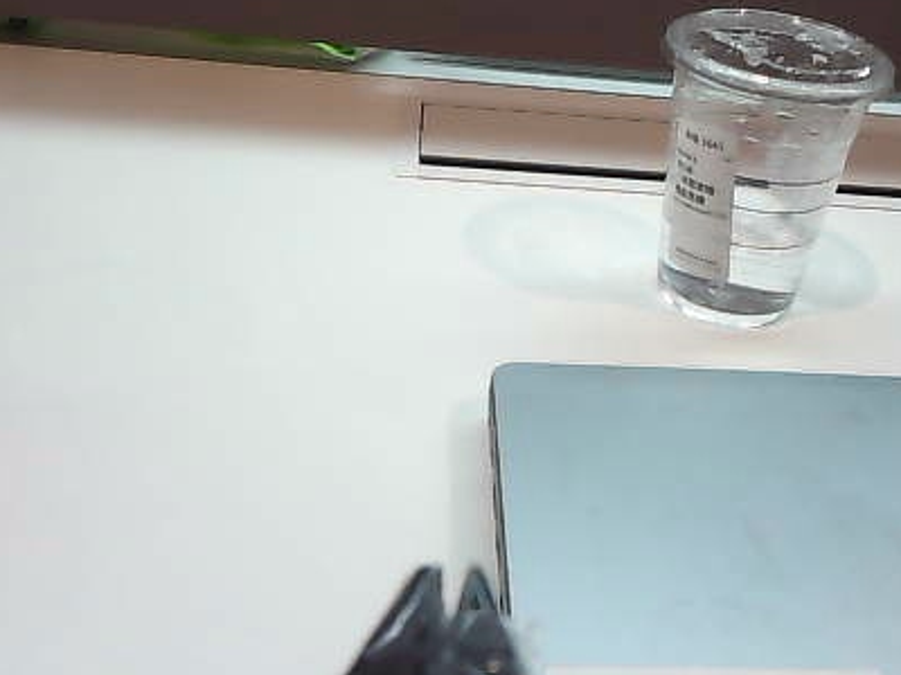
left or right from the jaws to the cup	right
fingertip distance (the white sticker at <703, 149>)	34 cm
approach-axis distance from the jaw tips to the cup	30 cm
